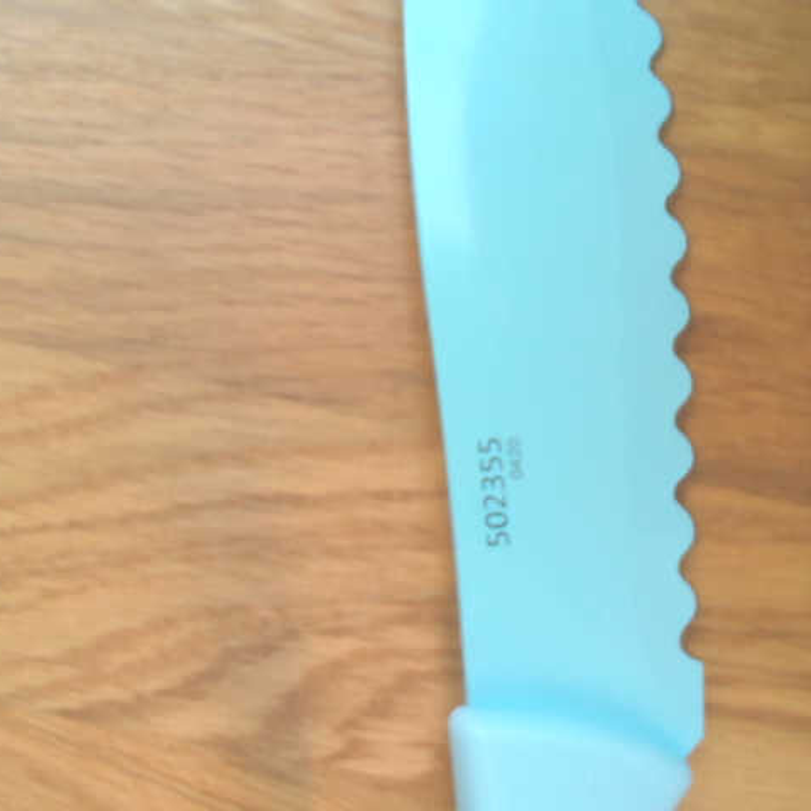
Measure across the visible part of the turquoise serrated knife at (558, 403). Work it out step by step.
Actual size ≈ 3.6 cm
Opposite edges: (443, 411), (687, 395)
Size in pixels = √((687 - 443)² + (411 - 395)²) = 245 px
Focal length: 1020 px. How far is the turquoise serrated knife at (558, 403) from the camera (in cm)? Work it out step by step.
Depth = focal length × actual size / size in pixels = 1020 × 3.6 / 245 = 15.0 cm
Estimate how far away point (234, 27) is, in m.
0.15
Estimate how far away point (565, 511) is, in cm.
14.7
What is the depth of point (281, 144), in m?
0.15
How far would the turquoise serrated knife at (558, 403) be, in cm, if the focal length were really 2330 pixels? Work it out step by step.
Depth = focal length × actual size / size in pixels = 2330 × 3.6 / 245 = 34.2 cm
